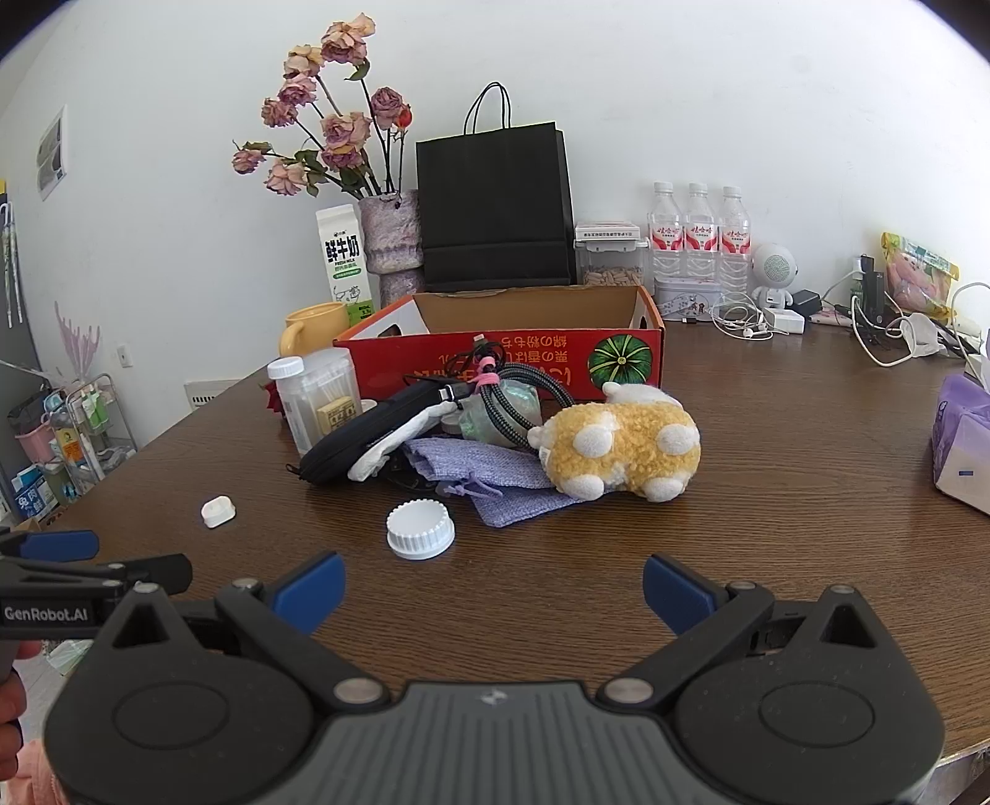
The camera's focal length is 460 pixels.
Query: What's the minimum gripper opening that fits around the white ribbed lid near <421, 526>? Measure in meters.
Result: That'd be about 0.039 m.
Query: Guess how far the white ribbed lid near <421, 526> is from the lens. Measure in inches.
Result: That's 10.4 in.
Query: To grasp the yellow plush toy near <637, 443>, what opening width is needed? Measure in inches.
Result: That'd be about 3.6 in.
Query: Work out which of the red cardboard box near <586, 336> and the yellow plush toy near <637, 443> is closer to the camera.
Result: The yellow plush toy is closest.
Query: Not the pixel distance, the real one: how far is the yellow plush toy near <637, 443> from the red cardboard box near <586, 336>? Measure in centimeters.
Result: About 16.3 cm, straight-line.
